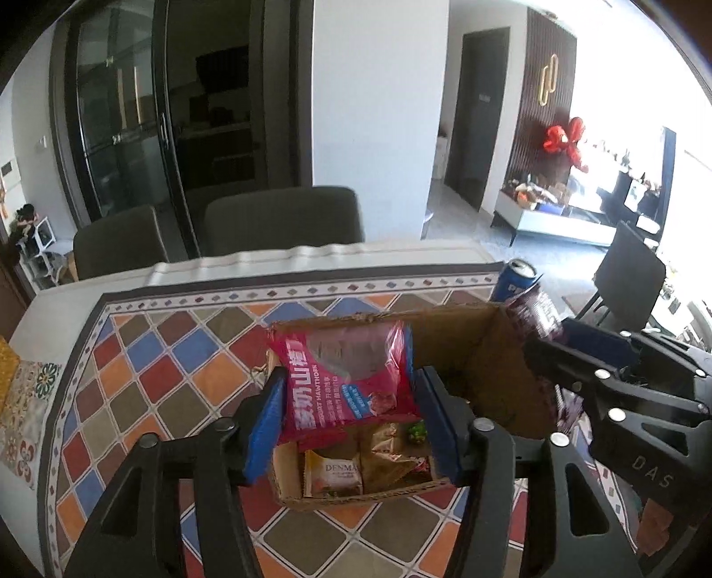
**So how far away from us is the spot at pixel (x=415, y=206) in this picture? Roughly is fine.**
54 in.

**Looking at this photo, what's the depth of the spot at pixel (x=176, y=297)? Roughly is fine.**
18 in.

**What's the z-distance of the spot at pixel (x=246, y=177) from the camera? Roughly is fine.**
109 in.

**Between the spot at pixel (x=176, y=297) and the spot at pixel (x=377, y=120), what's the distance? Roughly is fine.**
42 in.

